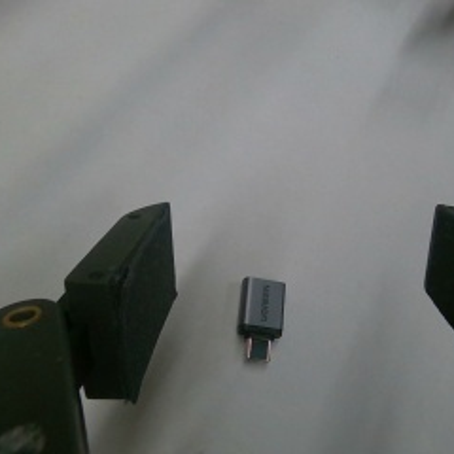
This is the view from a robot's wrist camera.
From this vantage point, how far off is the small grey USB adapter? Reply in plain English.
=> The estimated depth of the small grey USB adapter from the camera is 13.1 centimetres.
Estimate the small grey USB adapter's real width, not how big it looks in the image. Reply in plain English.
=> Side to side, the width of the small grey USB adapter is about 1.4 centimetres.
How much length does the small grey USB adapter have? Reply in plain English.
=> Along its longest axis, the small grey USB adapter measures 2.5 centimetres.
